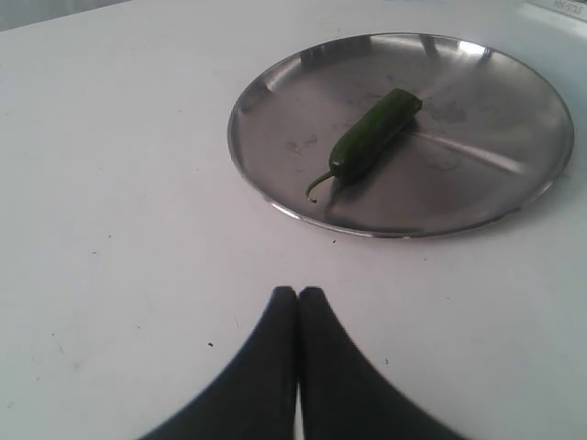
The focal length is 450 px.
Operator: please estimate depth for the chili at (369, 139)
Robot: 33.5 centimeters.
Operator: The point at (25, 53) is it farther from camera than the plate at (518, 110)?
Robot: Yes.
Operator: Less than 50 centimeters from the camera: is that where the point at (198, 336) is?
Robot: Yes.
Operator: Are the camera and the point at (40, 300) separated by more than 41 centimeters?
Robot: No.
Operator: Quick one: the point at (503, 393) or the point at (141, 333), which is farther out from the camera?
Robot: The point at (141, 333).
Operator: In this picture, how far from the camera is the point at (73, 379)?
Robot: 24.6 centimeters.
Operator: What's the depth to the point at (309, 94)?
Robot: 42.3 centimeters.
